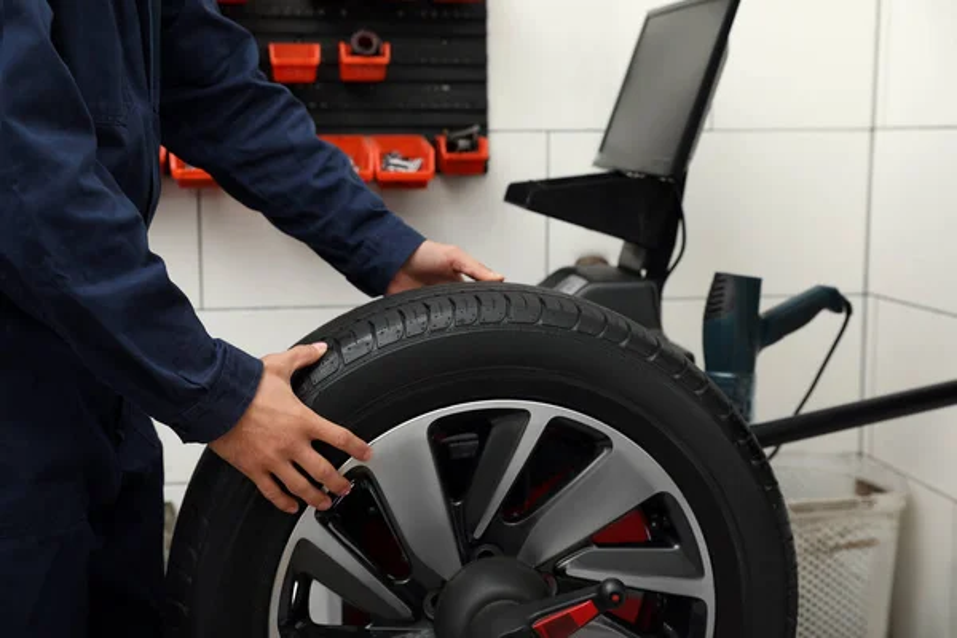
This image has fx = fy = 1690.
Set the gripper width for the monitor stand @ (614, 219): how wide is it, in metres?
Answer: 0.28 m
Set the gripper width for the orange storage bin @ (407, 153): how wide is it, in metres?
Answer: 0.10 m
How much distance separates the camera from the monitor stand @ (614, 219), in metres?
Answer: 2.56 m
For this image, determine the depth of the orange storage bin @ (407, 153). Give it in metres.
Answer: 2.93 m
